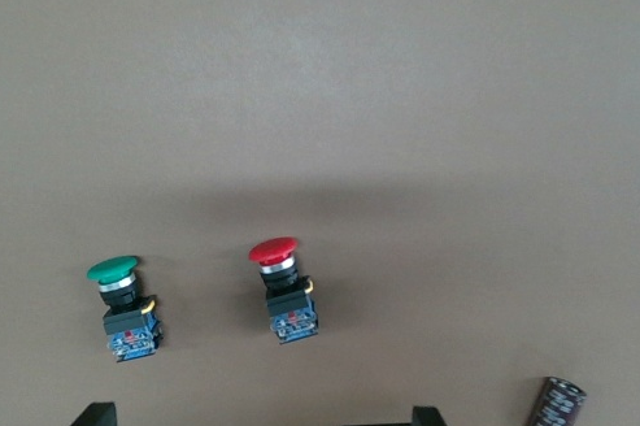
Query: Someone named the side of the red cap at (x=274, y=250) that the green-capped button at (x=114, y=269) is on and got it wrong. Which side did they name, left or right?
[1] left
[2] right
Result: 2
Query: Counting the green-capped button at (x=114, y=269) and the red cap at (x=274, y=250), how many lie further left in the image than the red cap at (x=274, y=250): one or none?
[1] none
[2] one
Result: 2
